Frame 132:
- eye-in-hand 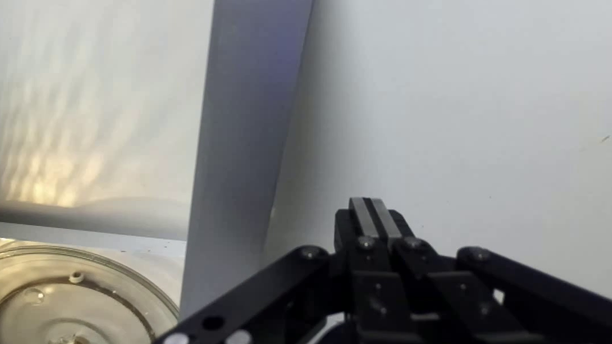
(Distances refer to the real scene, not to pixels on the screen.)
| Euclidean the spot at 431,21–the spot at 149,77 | 26 cm |
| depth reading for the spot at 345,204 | 41 cm |
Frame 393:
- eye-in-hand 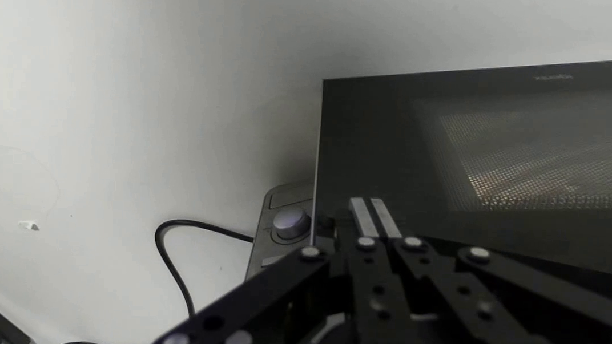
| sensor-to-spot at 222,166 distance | 42 cm |
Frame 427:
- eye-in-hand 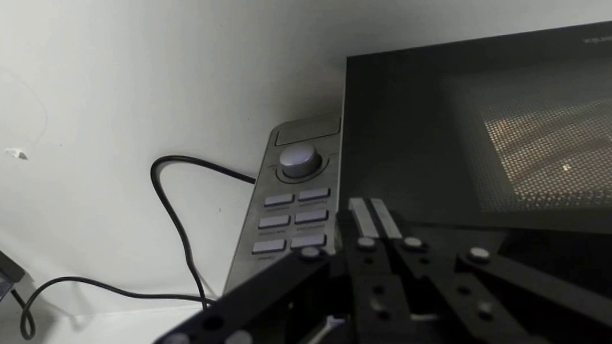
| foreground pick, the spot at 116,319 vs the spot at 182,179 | The spot at 182,179 |
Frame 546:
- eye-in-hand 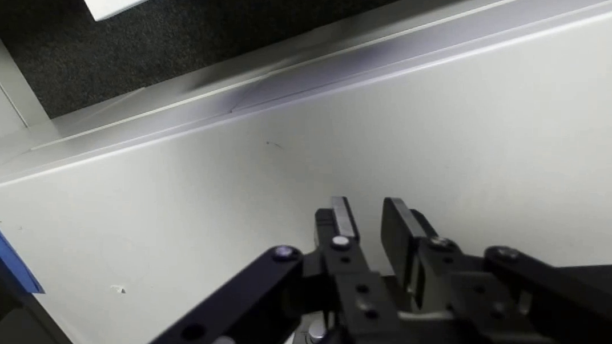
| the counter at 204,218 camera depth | 53 cm |
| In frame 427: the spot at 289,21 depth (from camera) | 33 cm |
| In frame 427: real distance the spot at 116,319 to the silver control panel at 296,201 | 57 cm |
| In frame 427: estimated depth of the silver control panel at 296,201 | 28 cm |
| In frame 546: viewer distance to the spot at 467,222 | 47 cm |
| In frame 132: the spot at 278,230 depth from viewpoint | 42 cm |
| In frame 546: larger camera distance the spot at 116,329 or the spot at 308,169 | The spot at 116,329 |
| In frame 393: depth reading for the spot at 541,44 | 33 cm |
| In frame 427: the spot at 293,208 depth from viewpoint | 27 cm |
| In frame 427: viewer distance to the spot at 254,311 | 9 cm |
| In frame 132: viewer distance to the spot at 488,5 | 35 cm |
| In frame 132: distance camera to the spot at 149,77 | 36 cm |
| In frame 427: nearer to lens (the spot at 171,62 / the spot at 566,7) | The spot at 566,7 |
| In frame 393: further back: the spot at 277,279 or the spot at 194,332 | The spot at 277,279 |
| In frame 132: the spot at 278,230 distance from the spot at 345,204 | 8 cm |
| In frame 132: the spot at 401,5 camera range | 35 cm |
